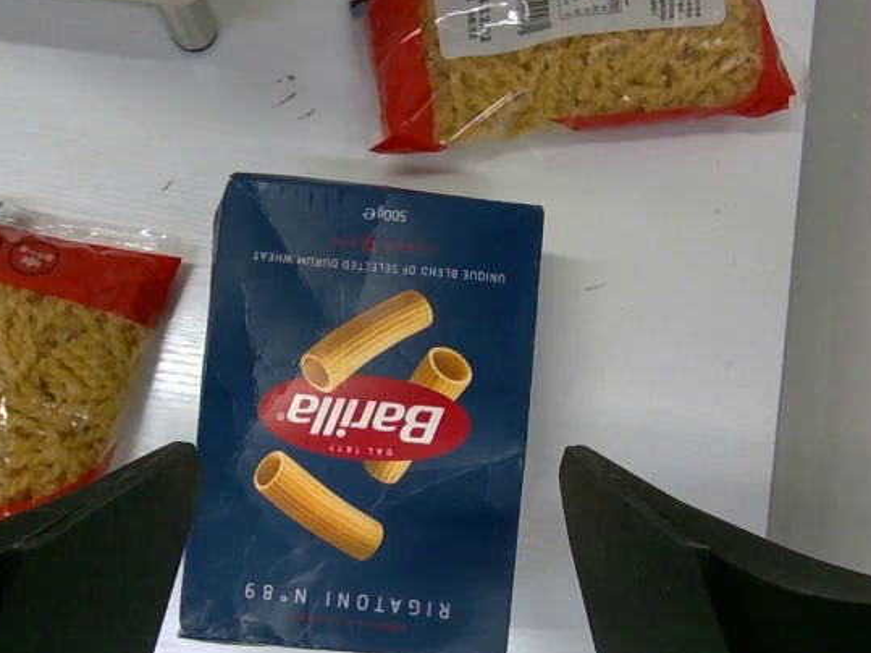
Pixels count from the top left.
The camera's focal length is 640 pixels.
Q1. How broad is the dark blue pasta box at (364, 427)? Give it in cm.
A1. Maybe 13.7 cm.

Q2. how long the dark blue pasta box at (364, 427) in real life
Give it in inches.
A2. It's about 7.7 in long.

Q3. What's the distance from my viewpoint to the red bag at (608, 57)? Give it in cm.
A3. It's about 30.7 cm away.

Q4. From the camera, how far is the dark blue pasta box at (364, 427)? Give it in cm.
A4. I'd estimate 26.7 cm.

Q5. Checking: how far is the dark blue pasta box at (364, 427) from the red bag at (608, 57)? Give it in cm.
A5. I get 21.6 cm.

